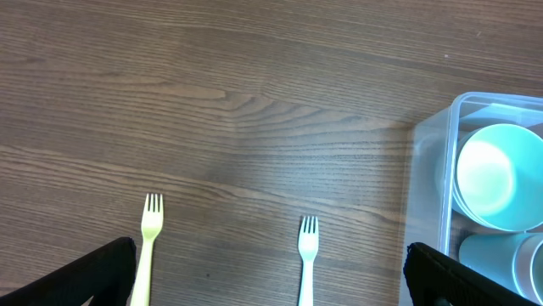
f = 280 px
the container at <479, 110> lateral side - Right.
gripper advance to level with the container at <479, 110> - 22.5 centimeters.
